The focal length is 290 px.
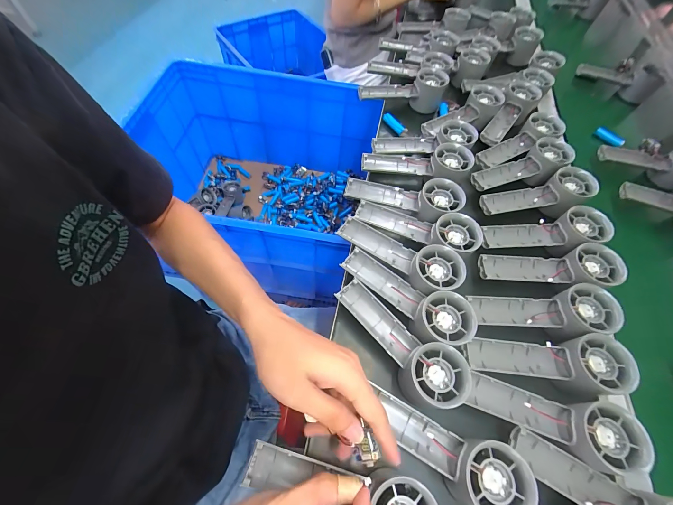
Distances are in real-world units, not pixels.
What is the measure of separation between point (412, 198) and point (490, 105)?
25.9cm

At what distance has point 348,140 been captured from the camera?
0.867m

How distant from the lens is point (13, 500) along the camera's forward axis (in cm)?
18.3

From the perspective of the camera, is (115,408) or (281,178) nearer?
(115,408)

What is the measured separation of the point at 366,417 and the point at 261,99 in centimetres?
80.7

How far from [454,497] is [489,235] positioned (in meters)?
0.299

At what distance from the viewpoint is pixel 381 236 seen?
376 millimetres

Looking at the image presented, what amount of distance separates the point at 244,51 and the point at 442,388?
1.664 meters

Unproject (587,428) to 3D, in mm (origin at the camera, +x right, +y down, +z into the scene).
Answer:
(231, 162, 265)

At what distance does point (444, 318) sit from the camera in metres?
0.310

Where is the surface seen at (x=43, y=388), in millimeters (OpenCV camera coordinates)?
(-202, 94, 199)

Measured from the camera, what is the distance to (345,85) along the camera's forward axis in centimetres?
72.3

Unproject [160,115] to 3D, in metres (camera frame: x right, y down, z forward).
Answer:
(-0.421, -0.328, 0.688)

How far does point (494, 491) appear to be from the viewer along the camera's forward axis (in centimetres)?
24.0

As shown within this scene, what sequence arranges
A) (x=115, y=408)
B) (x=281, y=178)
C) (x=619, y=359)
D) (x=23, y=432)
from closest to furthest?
(x=23, y=432) → (x=115, y=408) → (x=619, y=359) → (x=281, y=178)

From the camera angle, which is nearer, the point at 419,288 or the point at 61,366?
the point at 61,366

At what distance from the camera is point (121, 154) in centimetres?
26.5

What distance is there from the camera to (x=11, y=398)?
186 mm

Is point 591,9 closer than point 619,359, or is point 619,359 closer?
point 619,359

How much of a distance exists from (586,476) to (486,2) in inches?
44.86

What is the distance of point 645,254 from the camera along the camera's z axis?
504mm

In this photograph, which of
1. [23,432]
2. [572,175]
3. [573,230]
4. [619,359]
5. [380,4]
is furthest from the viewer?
[380,4]

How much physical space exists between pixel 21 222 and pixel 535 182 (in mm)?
579
